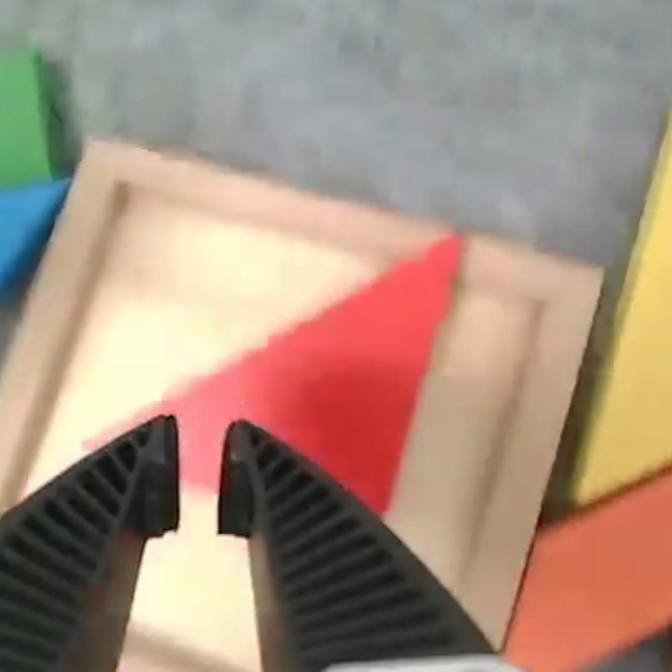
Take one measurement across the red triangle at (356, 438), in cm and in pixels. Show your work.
Real span ≈ 4.2 cm
Edges: (295, 328), (390, 498)
Apparent span = √((390 − 295)² + (498 − 328)²) = 195 px
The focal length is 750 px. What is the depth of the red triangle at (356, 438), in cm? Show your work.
Distance = focal length × real span ÷ apparent span = 750 × 4.2 ÷ 195 = 16.2 cm
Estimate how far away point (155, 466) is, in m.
0.11
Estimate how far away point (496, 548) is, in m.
0.15
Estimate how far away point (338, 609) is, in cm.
8.4
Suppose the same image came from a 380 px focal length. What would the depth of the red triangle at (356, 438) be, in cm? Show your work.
Distance = focal length × real span ÷ apparent span = 380 × 4.2 ÷ 195 = 8.2 cm
